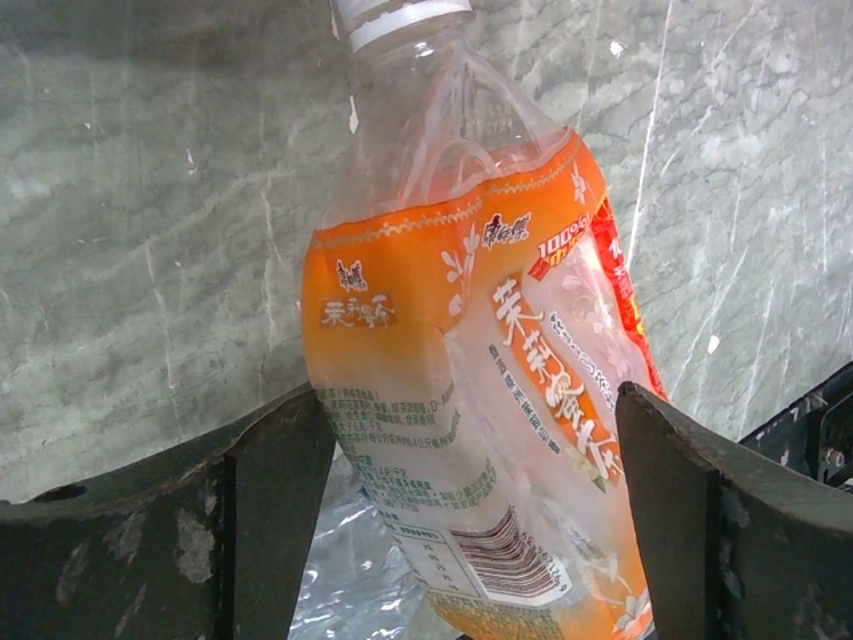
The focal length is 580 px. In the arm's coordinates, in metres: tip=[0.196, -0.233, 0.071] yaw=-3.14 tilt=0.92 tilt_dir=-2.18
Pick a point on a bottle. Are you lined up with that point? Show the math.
Bottle: pixel (452, 320)
Spot straight below the gripper: (375, 348)
Offset right in the picture ≈ -0.019 m, after correcting for the viewing angle (in raw pixels, the point is right of the landing spot)
Offset up in the picture ≈ 0.023 m
Picture right, in the arm's axes = (cos(yaw), sin(yaw)) = (cos(-3.14), sin(-3.14)) = (-1.000, -0.002)
Picture up, in the arm's axes = (-sin(yaw), cos(yaw)) = (0.002, -1.000)
Move = offset right × picture right + offset up × picture up = -0.019 × (-1.000, -0.002) + 0.023 × (0.002, -1.000) = (0.019, -0.023) m
New position = tip + move = (0.196, -0.233) + (0.019, -0.023) = (0.215, -0.256) m
Length of the move = √(0.019² + (-0.023)²) = 0.030 m
Lined up (within 0.02 m)? 0.030 ≥ 0.02, so no
